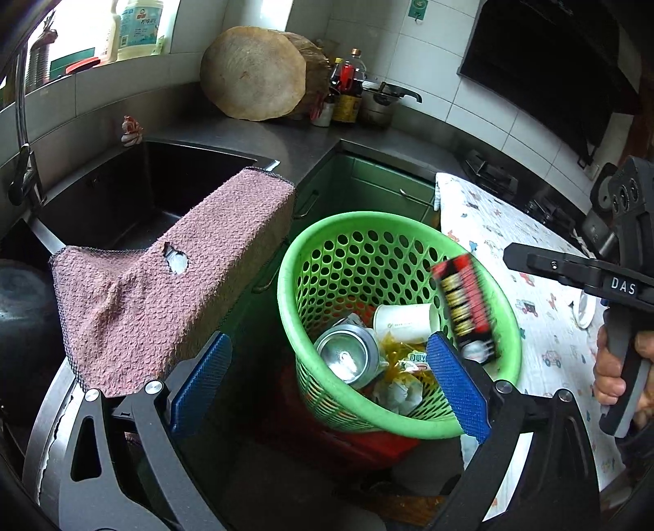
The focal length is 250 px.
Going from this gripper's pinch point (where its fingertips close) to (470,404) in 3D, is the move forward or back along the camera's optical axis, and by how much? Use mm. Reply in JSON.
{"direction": "back", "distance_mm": 62}

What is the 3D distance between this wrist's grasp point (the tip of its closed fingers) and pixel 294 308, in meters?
0.062

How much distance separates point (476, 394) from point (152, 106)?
82.3 centimetres

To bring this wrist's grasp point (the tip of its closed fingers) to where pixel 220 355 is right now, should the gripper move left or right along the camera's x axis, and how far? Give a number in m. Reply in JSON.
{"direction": "left", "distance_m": 0.048}

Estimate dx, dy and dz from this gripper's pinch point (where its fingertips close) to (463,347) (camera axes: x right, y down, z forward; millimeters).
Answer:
(120, 40, 63)

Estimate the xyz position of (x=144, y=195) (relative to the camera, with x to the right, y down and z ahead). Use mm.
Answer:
(-455, -167, 481)

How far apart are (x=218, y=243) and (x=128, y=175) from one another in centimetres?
41.4

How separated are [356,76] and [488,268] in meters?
0.729

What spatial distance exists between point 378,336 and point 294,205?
9.27 inches

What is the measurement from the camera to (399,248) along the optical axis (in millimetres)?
346

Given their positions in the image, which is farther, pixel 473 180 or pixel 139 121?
pixel 473 180

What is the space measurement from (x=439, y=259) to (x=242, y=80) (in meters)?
0.692

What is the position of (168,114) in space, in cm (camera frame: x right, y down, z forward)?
(-47.3, -44.0, 53.0)

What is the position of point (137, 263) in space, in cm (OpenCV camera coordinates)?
(-19.3, -0.1, 20.0)

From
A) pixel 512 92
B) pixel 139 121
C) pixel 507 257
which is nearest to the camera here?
pixel 507 257

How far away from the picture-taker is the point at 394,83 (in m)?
0.905

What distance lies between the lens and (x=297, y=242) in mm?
242

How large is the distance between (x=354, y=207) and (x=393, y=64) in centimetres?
74.4

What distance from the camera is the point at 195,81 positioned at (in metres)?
0.566

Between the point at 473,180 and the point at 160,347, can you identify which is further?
the point at 473,180

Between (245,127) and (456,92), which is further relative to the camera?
(456,92)

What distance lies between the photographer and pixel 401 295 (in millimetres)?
383

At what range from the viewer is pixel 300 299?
0.276 m

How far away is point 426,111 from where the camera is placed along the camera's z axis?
0.952m

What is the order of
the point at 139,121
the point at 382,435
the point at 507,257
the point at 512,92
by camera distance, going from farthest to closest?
the point at 512,92, the point at 139,121, the point at 382,435, the point at 507,257

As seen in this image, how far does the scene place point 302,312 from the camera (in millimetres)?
310

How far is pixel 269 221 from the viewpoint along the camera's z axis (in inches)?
12.09
